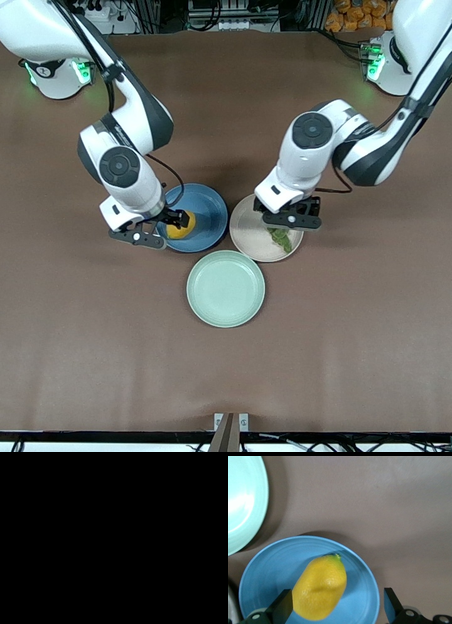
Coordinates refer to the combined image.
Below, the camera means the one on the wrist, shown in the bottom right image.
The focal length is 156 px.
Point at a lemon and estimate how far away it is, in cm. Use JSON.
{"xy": [320, 587], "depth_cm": 17.7}
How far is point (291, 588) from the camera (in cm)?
23.4
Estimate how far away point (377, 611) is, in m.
0.22
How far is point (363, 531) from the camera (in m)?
0.22
